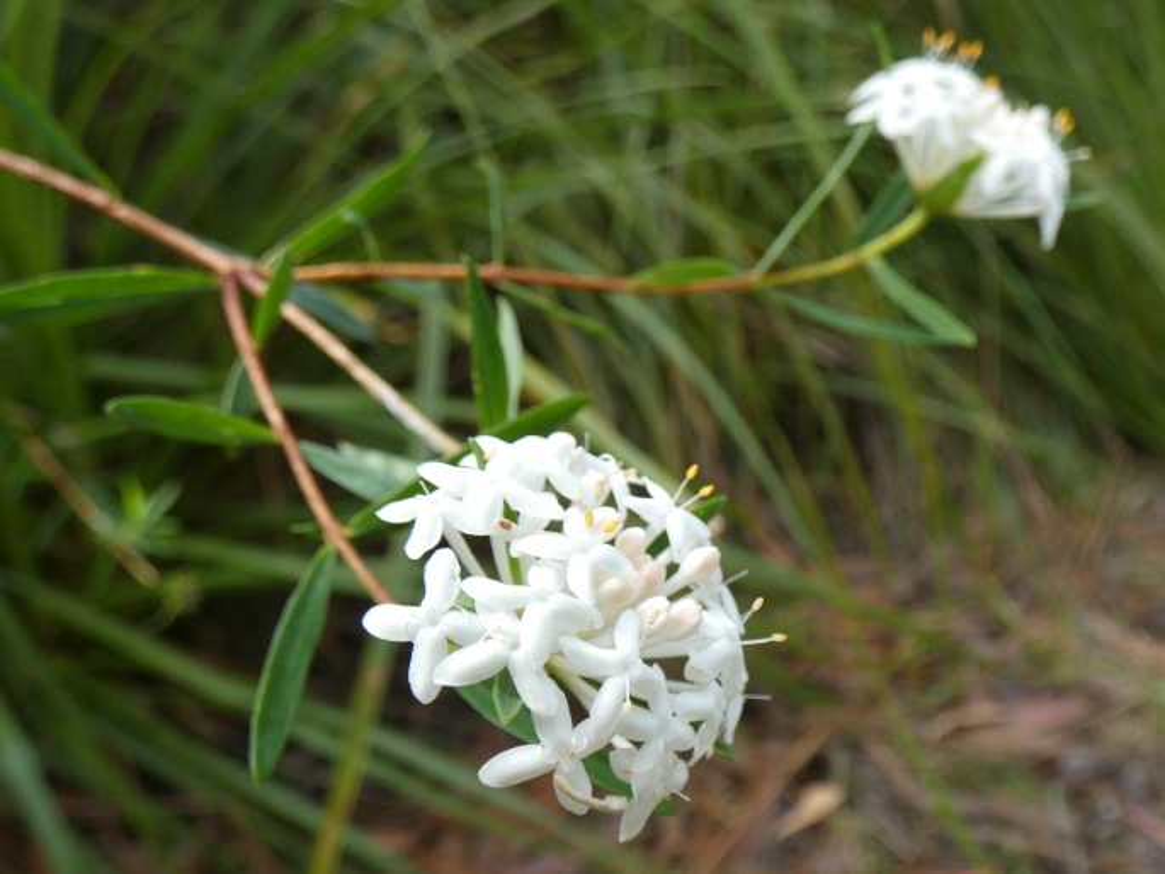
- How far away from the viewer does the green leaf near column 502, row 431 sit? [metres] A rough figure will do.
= 0.14
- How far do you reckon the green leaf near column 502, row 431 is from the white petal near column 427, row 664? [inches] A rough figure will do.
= 1
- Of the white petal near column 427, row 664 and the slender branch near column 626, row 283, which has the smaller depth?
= white petal
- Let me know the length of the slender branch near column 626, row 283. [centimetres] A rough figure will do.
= 5
